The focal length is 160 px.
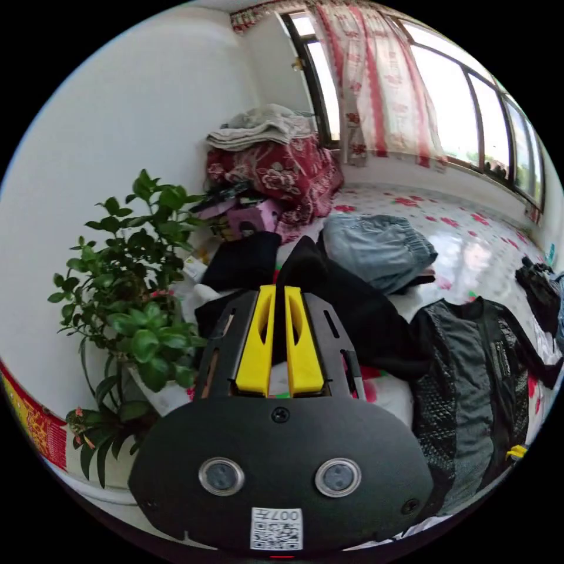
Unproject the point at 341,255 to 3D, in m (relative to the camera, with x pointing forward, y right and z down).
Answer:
(0.412, 0.147, -0.082)

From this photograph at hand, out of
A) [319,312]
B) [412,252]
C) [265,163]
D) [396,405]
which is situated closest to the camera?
[319,312]

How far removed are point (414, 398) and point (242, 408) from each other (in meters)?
0.391

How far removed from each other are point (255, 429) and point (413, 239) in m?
0.492

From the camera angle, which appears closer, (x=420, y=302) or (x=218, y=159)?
(x=420, y=302)

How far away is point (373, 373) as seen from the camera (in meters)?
0.299

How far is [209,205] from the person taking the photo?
75.2 cm

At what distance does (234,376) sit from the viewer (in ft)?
0.203

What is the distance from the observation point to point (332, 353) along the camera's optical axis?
0.073m

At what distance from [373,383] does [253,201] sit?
825 mm

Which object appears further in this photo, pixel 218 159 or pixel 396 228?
pixel 218 159

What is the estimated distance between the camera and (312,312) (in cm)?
9.5

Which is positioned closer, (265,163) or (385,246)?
(385,246)

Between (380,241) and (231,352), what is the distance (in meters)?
0.444

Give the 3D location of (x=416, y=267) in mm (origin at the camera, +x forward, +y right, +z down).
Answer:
(326, 322, -46)

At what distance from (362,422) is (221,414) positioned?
4.9 cm

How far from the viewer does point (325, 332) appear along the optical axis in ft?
0.273

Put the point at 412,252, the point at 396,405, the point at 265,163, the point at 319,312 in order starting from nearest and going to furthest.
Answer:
the point at 319,312 → the point at 396,405 → the point at 412,252 → the point at 265,163

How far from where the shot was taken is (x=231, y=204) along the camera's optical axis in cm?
76.6

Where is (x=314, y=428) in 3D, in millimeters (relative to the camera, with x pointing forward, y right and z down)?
(42, 10, 47)

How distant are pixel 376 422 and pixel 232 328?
0.256 ft

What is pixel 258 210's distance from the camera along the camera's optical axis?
0.686 metres

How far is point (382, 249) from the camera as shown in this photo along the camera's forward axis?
1.201 feet
